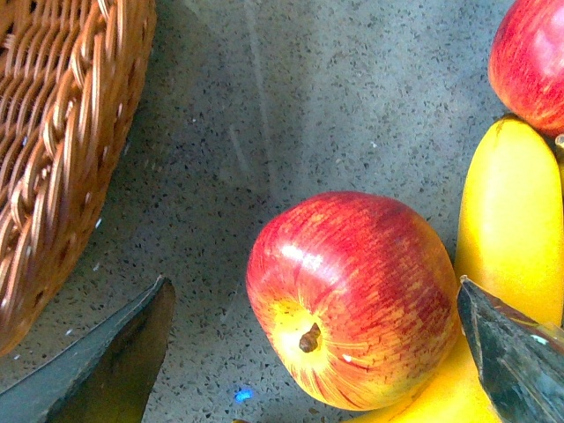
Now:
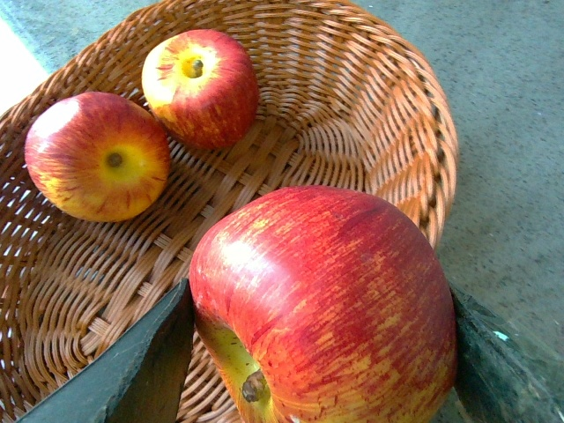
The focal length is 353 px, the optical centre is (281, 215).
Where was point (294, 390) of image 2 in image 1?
moved
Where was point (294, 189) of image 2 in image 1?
moved
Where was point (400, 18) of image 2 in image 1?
out of view
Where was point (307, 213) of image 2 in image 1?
moved
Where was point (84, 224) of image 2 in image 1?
out of view
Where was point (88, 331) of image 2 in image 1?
out of view
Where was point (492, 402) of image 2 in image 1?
on the gripper
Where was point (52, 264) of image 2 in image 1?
out of view
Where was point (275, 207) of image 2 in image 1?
moved
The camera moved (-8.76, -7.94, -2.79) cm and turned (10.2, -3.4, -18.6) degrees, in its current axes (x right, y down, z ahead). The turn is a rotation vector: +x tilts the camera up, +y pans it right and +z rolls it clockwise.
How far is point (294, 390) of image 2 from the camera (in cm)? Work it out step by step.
Same point in image 1: it moved, so can't triangulate
Depth ≈ 6.8 cm
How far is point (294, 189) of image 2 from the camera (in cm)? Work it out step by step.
Same point in image 1: it moved, so can't triangulate
Depth ≈ 9.2 cm
